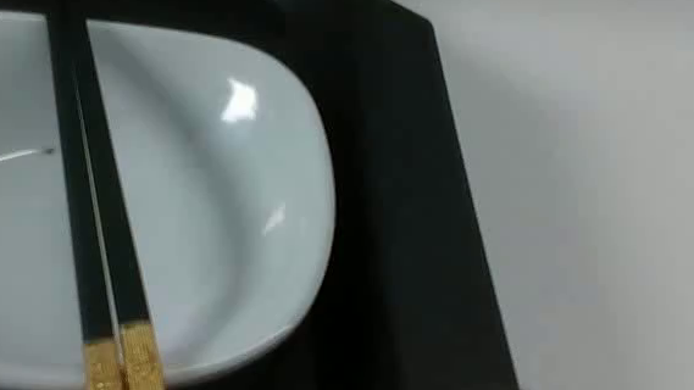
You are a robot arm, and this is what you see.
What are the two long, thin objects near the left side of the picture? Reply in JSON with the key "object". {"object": "chopsticks"}
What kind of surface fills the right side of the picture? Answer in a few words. A plain, pale grey-white surface
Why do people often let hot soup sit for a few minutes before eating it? They let it cool a little so that it doesn't burn their mouth.
Out of the point at x=472, y=240 and the white table at x=689, y=145, which is closer in? Answer in a sentence. The point at x=472, y=240 is nearer the lens.
Depth to the point at x=553, y=252, please. Tell me briefly. Roughly 31.7 cm from the viewpoint.
distance camera the point at x=166, y=254
Answer in a sentence. The camera is 27.2 cm from the point at x=166, y=254.
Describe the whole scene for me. A shiny white dish with rounded corners sits on a flat black surface with a straight edge. A pair of dark chopsticks with gold-coloured ends lies across the dish, and a plain pale surface fills the right side.
